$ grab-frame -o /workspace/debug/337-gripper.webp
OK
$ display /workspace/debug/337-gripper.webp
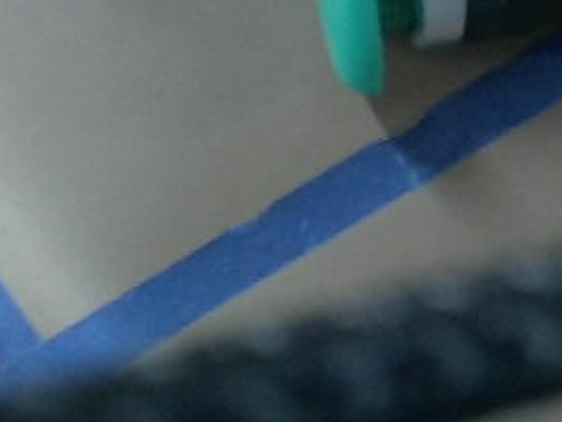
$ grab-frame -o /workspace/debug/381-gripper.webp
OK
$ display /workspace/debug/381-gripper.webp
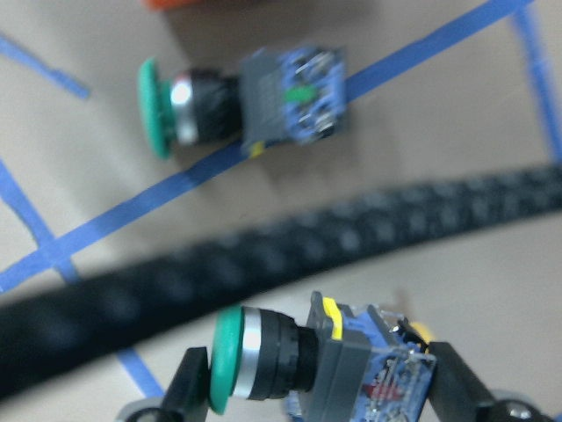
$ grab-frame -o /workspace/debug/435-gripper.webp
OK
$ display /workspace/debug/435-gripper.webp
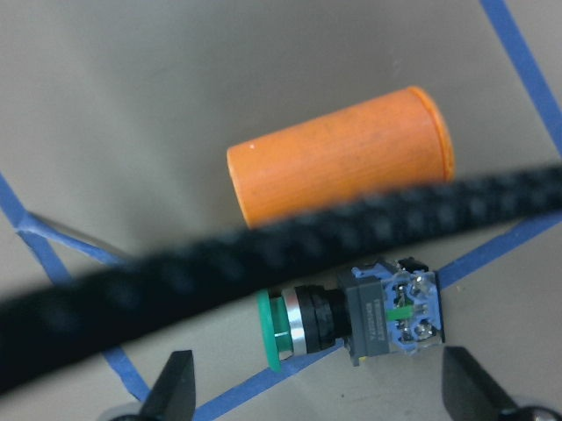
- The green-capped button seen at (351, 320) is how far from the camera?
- 17.1 cm, roughly.
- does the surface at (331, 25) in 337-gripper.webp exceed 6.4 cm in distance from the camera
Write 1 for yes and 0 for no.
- 1
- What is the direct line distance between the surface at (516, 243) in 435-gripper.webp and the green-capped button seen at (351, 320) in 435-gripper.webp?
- 9.5 cm
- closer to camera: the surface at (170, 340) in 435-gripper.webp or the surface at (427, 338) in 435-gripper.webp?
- That would be the surface at (427, 338) in 435-gripper.webp.
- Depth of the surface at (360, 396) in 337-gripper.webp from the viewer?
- About 16.0 cm.
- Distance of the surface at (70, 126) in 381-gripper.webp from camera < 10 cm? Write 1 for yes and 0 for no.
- 0
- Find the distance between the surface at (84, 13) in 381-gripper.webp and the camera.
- 17.1 cm or so.
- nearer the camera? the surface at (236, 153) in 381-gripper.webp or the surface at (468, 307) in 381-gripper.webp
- the surface at (236, 153) in 381-gripper.webp
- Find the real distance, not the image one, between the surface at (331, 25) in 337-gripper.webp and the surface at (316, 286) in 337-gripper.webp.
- Roughly 5.1 cm in a straight line.
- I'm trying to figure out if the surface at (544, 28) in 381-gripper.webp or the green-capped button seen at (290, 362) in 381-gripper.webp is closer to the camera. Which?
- The green-capped button seen at (290, 362) in 381-gripper.webp is the nearer one.
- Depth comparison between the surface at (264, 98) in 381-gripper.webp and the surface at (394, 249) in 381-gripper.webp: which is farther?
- I'd go with the surface at (394, 249) in 381-gripper.webp.
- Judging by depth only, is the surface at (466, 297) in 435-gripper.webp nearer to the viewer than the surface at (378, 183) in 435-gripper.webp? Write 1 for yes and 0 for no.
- 0
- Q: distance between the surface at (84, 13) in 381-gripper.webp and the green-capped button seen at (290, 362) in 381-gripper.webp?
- Close to 16.3 cm.
